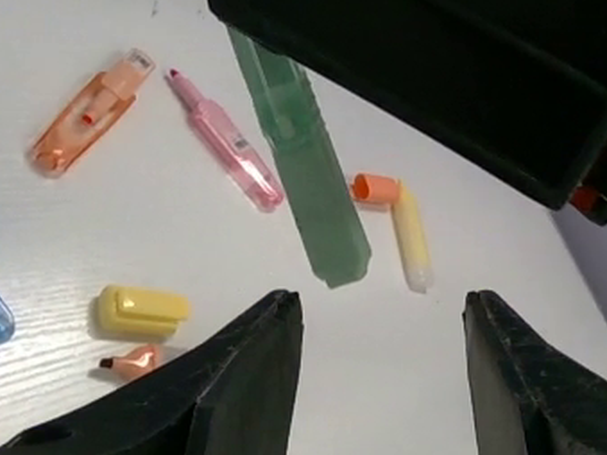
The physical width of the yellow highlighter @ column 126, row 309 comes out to 2 cm.
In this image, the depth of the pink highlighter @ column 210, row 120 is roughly 47 cm.
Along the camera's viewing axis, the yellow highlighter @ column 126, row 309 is 35 cm out.
